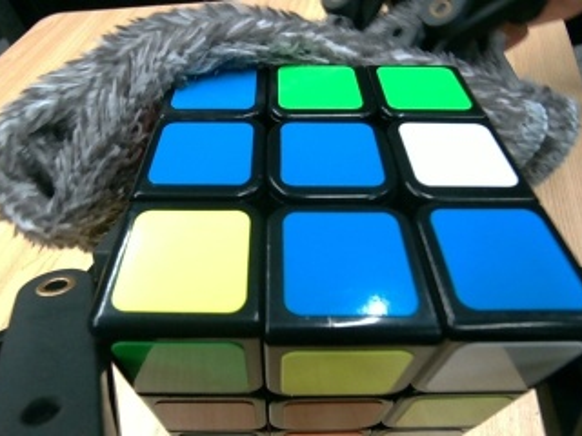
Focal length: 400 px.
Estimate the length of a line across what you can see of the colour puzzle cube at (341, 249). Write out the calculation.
True span ~ 7.4 cm
Endpoints: (113, 249), (566, 249)
Apparent span = 566 - 113 = 453 px
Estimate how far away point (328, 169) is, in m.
0.073
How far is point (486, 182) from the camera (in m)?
0.071
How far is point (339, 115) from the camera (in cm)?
8.2
